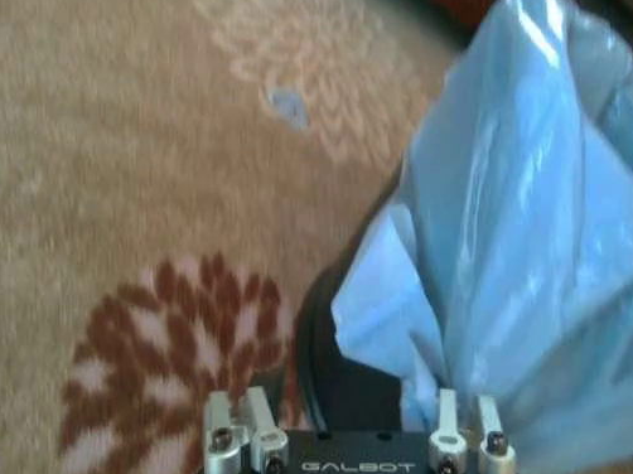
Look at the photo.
Of the pair pixel (361, 59) and pixel (188, 208), the one farther out is pixel (361, 59).
In terms of distance to the camera, between pixel (198, 366) and pixel (167, 47) the larger belongs to pixel (167, 47).
From the lens, pixel (189, 33) is about 20.3 in away.
Between pixel (375, 38) and pixel (382, 473), the one that comes first in depth is pixel (382, 473).
